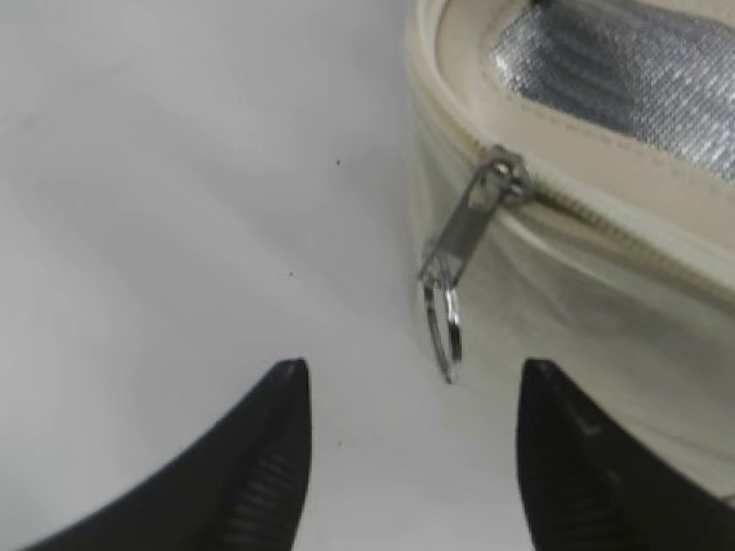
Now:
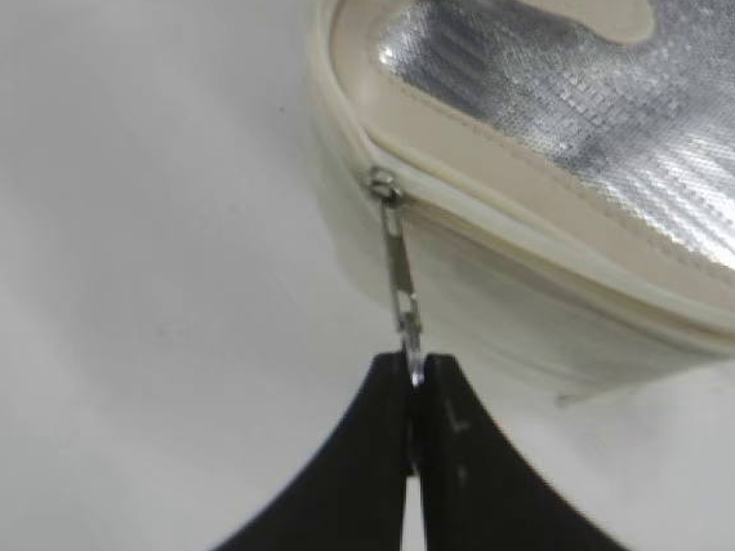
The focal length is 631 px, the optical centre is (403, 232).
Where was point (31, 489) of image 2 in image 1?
out of view
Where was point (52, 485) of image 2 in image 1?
out of view
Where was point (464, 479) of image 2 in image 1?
on the gripper
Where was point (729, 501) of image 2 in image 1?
out of view
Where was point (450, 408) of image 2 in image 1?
on the gripper
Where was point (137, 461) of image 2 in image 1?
out of view
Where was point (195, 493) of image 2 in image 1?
out of view
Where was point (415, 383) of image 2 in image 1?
on the gripper
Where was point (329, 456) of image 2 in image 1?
on the gripper
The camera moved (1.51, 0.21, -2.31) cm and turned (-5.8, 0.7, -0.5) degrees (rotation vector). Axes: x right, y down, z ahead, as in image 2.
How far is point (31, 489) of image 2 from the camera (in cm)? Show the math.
In image 1: out of view, so can't triangulate
Estimated depth ≈ 16.7 cm
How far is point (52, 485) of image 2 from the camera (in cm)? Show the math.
In image 1: out of view, so can't triangulate
Estimated depth ≈ 16.7 cm
